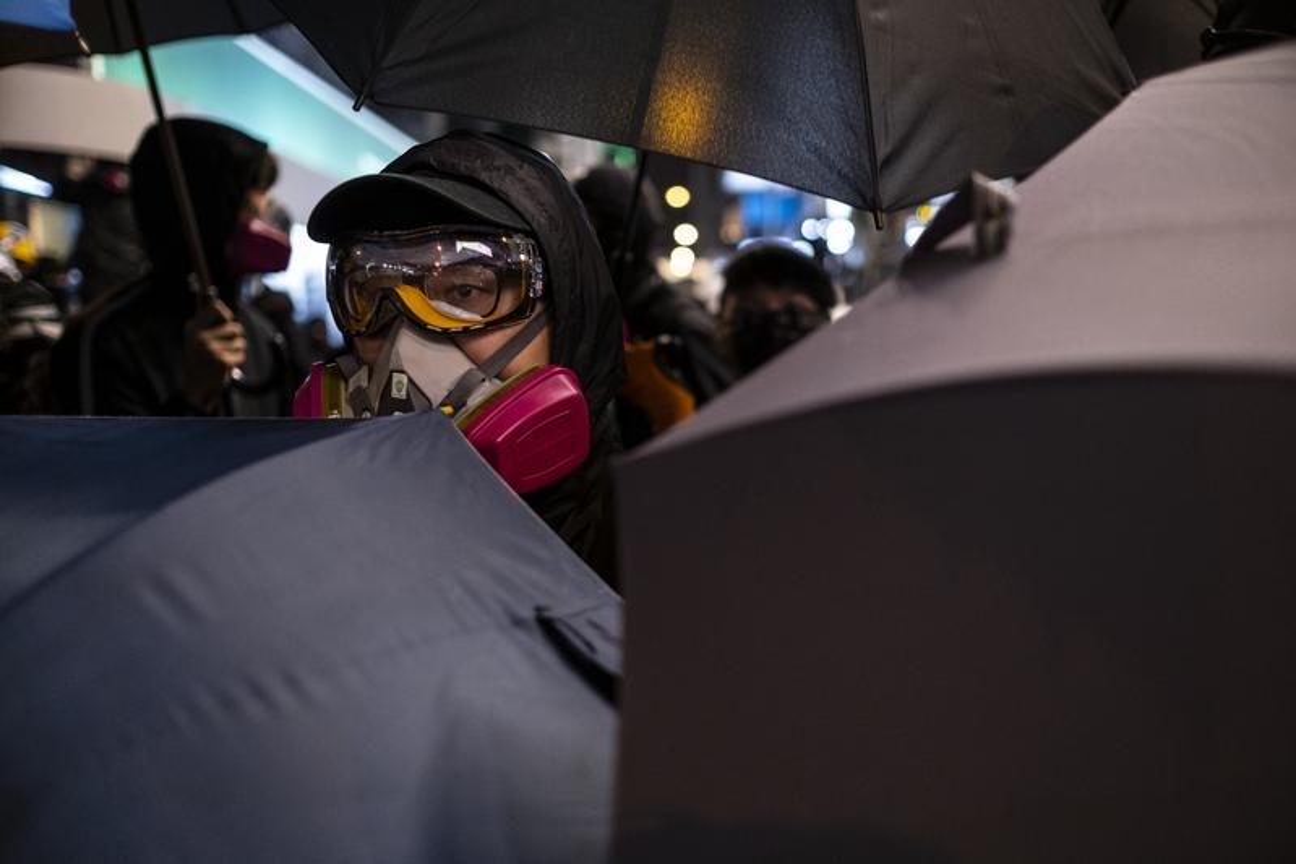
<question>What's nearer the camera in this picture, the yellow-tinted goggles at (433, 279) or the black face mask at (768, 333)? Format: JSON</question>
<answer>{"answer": "yellow-tinted goggles"}</answer>
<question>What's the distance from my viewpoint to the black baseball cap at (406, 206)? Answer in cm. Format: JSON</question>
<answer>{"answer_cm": 172.7}</answer>
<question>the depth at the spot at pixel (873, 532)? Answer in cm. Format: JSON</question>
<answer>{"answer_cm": 104.8}</answer>
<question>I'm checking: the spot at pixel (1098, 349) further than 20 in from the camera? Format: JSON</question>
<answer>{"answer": true}</answer>
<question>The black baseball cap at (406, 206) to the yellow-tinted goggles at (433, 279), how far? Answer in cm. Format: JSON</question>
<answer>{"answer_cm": 6.7}</answer>
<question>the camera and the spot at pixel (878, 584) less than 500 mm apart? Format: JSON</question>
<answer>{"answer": false}</answer>
